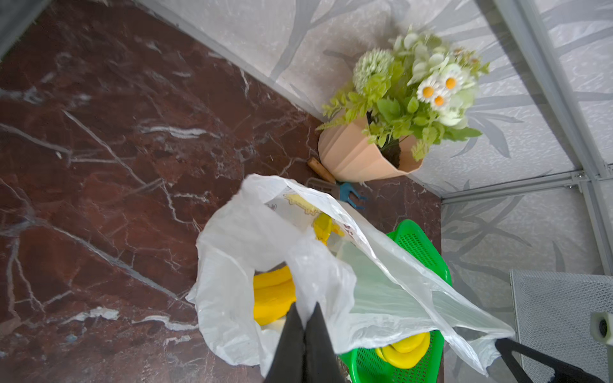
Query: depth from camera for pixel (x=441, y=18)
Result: It's about 14.1 inches away.
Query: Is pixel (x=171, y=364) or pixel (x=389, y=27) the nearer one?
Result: It's pixel (x=171, y=364).
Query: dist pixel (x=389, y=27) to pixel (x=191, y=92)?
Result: Around 15.1 inches, point to point.
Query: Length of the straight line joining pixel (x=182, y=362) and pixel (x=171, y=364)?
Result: That's roughly 0.5 inches.
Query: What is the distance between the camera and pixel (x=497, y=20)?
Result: Somewhere near 13.7 inches.
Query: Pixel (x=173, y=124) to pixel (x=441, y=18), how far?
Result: approx 19.3 inches
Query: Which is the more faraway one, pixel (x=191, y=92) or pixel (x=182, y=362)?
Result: Pixel (x=191, y=92) is deeper.
